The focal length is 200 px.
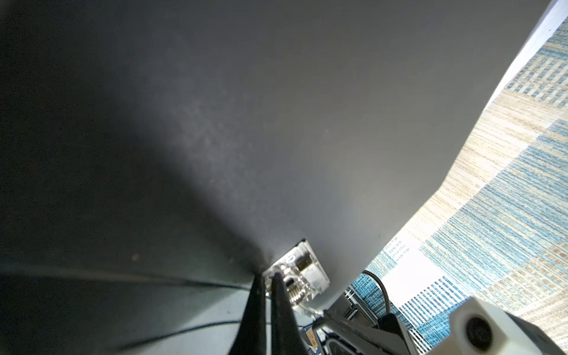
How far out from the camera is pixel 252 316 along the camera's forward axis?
0.07 m

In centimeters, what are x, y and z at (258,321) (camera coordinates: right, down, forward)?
(-0.6, 4.8, 6.8)

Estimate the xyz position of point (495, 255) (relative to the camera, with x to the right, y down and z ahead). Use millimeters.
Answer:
(528, 185, 475)

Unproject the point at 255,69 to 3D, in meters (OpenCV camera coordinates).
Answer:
(-0.004, -0.020, 0.041)

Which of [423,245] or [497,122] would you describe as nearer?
[497,122]

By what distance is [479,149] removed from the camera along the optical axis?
46.5 cm

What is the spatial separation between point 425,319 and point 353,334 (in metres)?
0.69

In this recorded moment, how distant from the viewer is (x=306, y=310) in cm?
15.0

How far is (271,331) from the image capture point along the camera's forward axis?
67mm

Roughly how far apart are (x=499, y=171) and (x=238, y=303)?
2.084 feet

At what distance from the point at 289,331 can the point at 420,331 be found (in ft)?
2.78

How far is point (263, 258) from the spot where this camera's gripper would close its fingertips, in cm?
1.3

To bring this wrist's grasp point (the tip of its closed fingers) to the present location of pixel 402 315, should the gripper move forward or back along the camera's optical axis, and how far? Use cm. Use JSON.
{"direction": "forward", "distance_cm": 57.2}

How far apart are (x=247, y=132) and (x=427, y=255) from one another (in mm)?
736

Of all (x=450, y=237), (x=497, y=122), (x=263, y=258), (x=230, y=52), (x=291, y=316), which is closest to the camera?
(x=230, y=52)

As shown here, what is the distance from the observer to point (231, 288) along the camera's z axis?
0.10 metres

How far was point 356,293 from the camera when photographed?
2.484ft

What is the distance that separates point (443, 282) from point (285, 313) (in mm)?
727

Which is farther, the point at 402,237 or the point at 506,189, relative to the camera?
the point at 402,237

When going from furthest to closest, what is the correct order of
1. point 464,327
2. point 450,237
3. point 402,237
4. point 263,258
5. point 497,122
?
point 402,237
point 450,237
point 497,122
point 464,327
point 263,258

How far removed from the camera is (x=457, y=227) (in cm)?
51.9

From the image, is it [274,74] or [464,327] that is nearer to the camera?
[274,74]

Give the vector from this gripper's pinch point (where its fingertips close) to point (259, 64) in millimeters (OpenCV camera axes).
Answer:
(-3, -72, -53)

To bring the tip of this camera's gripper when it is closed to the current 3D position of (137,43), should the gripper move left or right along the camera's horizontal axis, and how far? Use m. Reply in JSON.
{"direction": "left", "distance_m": 0.023}

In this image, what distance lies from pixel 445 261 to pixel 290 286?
0.65 meters

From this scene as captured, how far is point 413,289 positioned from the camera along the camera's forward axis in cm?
62.6

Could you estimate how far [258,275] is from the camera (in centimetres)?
9.9
